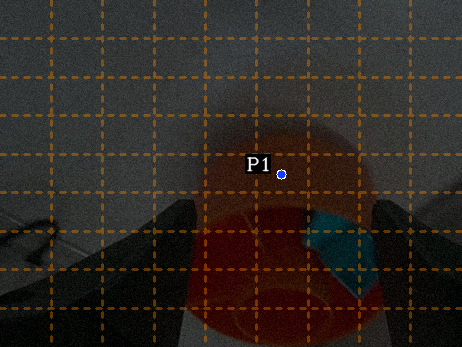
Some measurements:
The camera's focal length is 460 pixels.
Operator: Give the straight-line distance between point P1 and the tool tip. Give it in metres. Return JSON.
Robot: {"value_m": 0.140}
